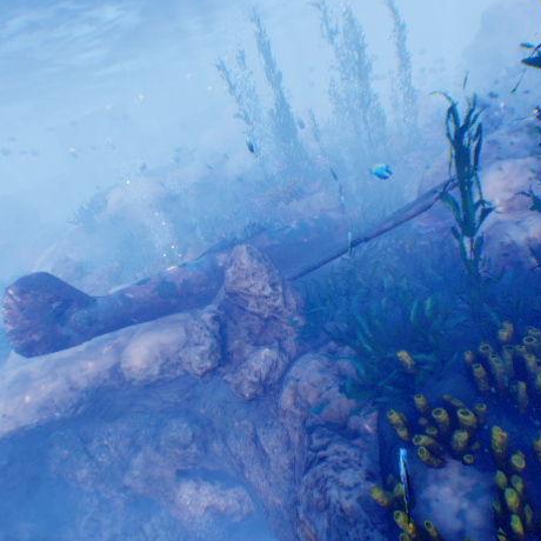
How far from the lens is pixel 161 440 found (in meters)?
10.2

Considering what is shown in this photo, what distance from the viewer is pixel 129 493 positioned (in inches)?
440

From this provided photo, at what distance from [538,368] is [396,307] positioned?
4.15 meters

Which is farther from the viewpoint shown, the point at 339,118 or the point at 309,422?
the point at 339,118

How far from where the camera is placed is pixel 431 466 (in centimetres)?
459

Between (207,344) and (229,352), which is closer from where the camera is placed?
(207,344)

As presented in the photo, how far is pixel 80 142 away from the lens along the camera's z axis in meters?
48.2

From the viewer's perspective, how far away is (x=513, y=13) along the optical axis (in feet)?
81.8

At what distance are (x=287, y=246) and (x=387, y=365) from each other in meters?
6.23

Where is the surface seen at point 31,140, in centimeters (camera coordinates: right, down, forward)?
(-4118, -2206, 6550)

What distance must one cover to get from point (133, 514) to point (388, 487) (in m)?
9.51

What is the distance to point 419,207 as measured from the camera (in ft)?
25.0

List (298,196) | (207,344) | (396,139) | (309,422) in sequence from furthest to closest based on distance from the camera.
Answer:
1. (396,139)
2. (298,196)
3. (207,344)
4. (309,422)

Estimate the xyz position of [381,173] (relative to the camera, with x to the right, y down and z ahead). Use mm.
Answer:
(1801, -1552, 6284)

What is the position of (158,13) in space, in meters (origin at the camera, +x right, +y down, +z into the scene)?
(-7.93, -17.92, 27.59)

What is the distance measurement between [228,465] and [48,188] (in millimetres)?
46064

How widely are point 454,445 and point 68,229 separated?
36.4 meters

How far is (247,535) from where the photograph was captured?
1233 cm

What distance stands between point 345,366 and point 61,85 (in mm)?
40806

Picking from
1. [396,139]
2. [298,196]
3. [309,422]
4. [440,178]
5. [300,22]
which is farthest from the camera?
[300,22]

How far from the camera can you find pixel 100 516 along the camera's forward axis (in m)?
10.7

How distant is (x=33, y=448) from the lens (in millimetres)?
11135

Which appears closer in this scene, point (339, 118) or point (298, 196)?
point (298, 196)
